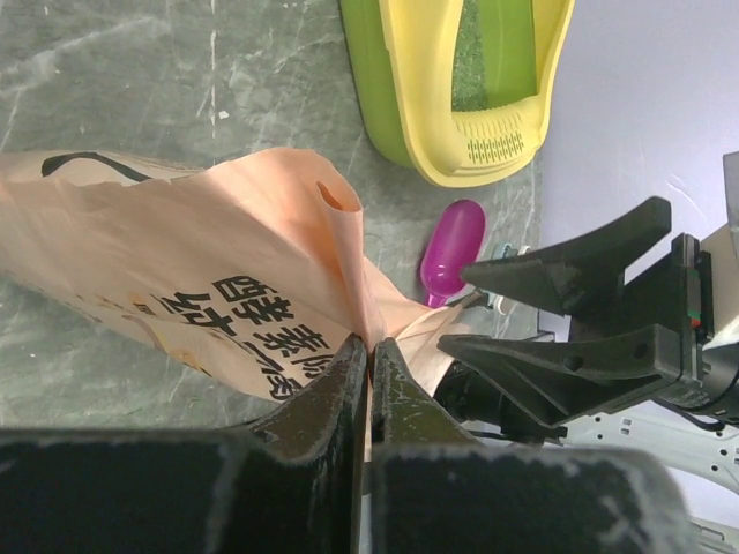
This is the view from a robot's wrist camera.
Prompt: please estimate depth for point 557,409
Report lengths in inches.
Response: 10.6 in.

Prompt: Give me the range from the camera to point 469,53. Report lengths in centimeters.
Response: 61.9 cm.

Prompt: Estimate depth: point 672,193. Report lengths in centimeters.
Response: 74.6 cm.

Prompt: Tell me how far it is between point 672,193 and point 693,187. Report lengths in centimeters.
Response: 2.9 cm.

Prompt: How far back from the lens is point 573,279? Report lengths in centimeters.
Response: 27.5 cm.

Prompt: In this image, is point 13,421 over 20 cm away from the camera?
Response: Yep.

